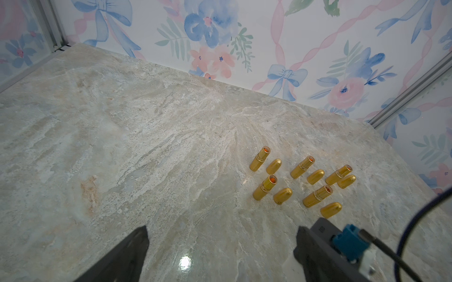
left/right shift for the loose cap @ (315, 176) (millimetres; count right as positive): +206
forward distance from the gripper tips along the gripper's pointing direction to the loose cap @ (315, 176) (millimetres): 220
